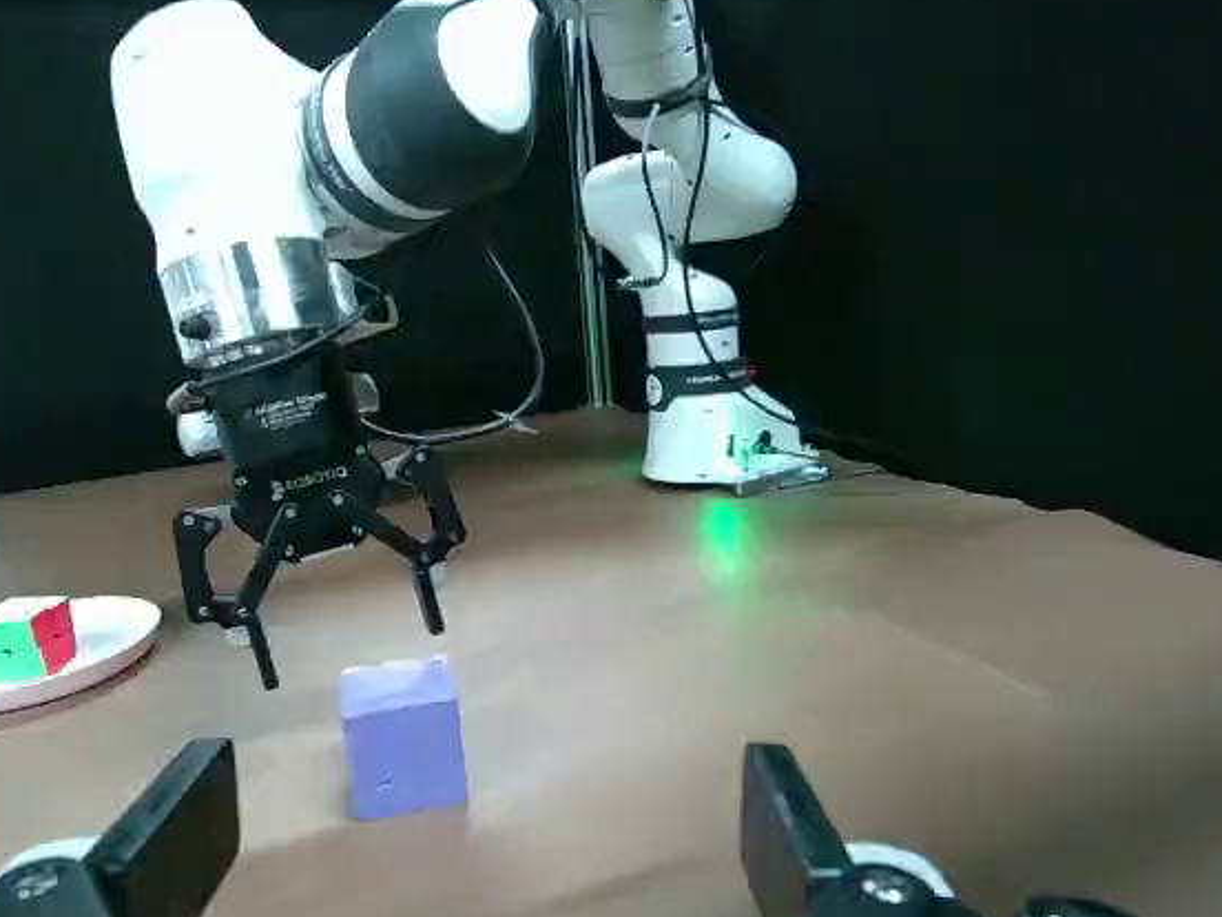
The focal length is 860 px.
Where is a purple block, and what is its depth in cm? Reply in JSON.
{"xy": [395, 705], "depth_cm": 43.6}
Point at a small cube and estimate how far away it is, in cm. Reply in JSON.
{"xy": [27, 641], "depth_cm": 63.3}
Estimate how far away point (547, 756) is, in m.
0.49
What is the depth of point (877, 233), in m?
0.96
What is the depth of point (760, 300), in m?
1.07
